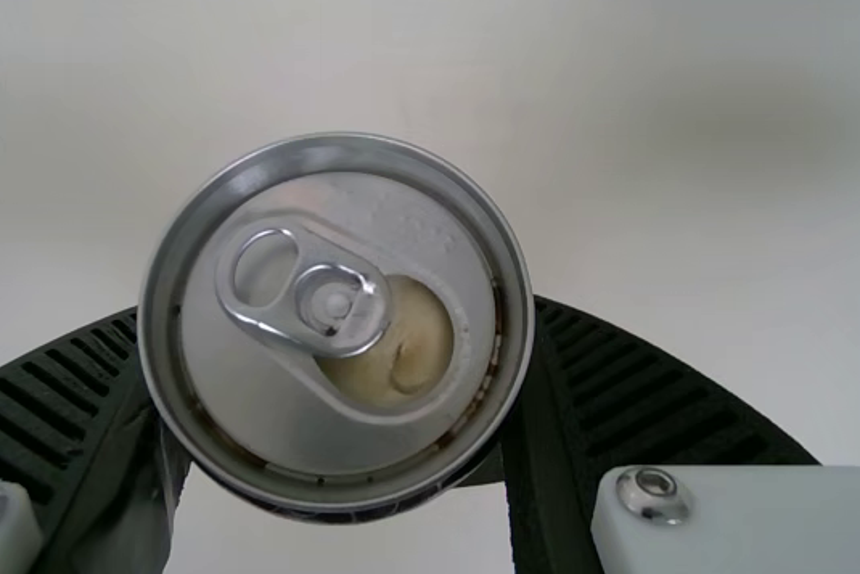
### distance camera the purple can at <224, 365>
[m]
Approx. 0.101m.

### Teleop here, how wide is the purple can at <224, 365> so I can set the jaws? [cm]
Approx. 6.3cm.

